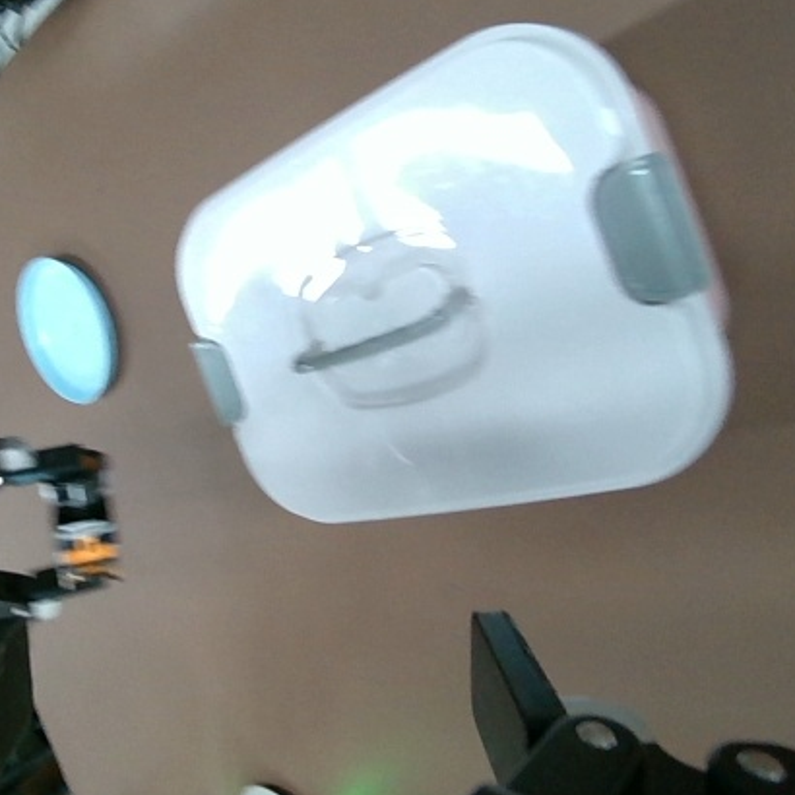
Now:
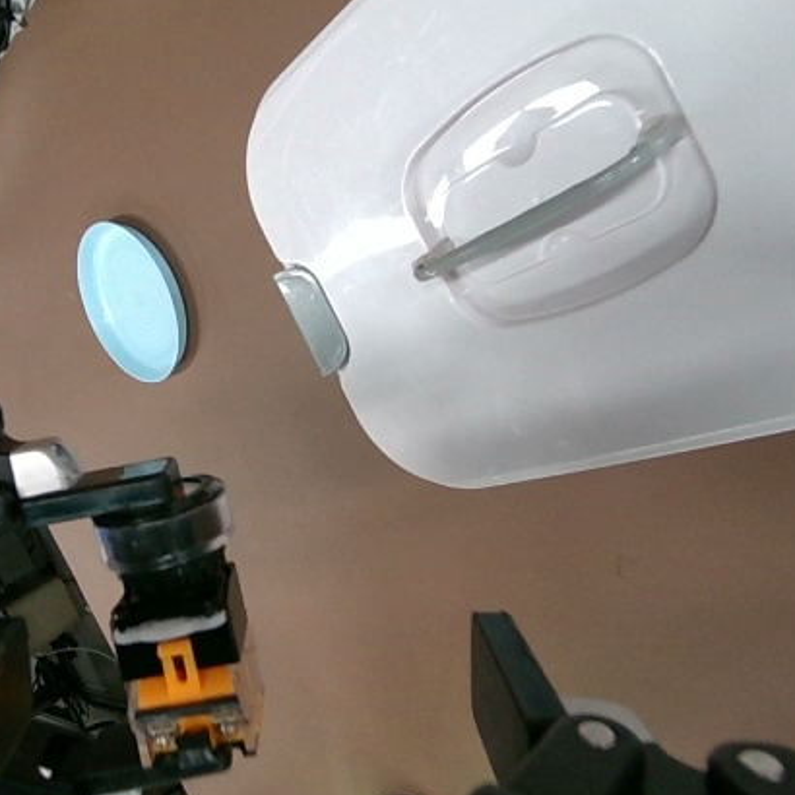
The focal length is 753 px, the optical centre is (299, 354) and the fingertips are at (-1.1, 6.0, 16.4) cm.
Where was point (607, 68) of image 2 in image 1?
[430, 250]
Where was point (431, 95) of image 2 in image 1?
[319, 239]
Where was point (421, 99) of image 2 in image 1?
[313, 240]
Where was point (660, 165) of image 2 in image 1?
[456, 319]
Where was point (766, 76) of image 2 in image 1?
[517, 278]
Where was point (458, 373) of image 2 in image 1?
[322, 436]
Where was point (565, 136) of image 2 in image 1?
[402, 287]
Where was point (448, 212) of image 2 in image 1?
[324, 323]
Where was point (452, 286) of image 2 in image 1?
[320, 374]
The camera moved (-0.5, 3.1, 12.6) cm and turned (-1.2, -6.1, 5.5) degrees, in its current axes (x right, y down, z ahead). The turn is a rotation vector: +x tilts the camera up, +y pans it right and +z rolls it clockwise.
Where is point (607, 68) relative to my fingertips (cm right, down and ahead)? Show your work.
Same point in image 1: (430, 250)
Lens distortion: small
Corrected for the turn = (430, 250) rotated by (1.2, 6.1, -5.5) degrees = (503, 215)
Disparity in y = 215 - 68 = 147 px
Pixels from centre = 215 - 354 = -139 px
Depth = (focal length * move down - pixels from centre * move ahead) / disparity = (753 * 3.1 - (-139) * 12.6) / 147 = (2334.3 - (-1751.4)) / 147 = 4085.7 / 147 = 27.8 cm
Right of the camera = (x - centre x) * depth / focal length = (607 - 299) * 27.8 / 753 = 11.4 cm
Down from the camera = (y - centre y) * depth / focal length = (68 - 354) * 27.8 / 753 = -10.6 cm
From the fingertips = (right, down, depth) - fingertips = (11.4, -10.6, 27.8) - (-1.1, 6.0, 16.4) = (12.5, -16.6, 11.4) cm
Would the fingertips close on that exact spot? no
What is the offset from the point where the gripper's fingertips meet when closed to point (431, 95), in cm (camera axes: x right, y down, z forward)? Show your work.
Same point in image 1: (319, 239)
Lens distortion: small
Corrected for the turn = (319, 239) rotated by (1.2, 6.1, -5.5) degrees = (388, 217)
Disparity in y = 217 - 95 = 122 px
Pixels from centre = 217 - 354 = -137 px
Depth = (focal length * move down - pixels from centre * move ahead) / disparity = (753 * 3.1 - (-137) * 12.6) / 122 = (2334.3 - (-1726.2)) / 122 = 4060.5 / 122 = 33.3 cm
Right of the camera = (x - centre x) * depth / focal length = (431 - 299) * 33.3 / 753 = 5.8 cm
Down from the camera = (y - centre y) * depth / focal length = (95 - 354) * 33.3 / 753 = -11.5 cm
From the fingertips = (right, down, depth) - fingertips = (5.8, -11.5, 33.3) - (-1.1, 6.0, 16.4) = (6.9, -17.5, 16.9) cm
Would the fingertips close on that exact spot? no
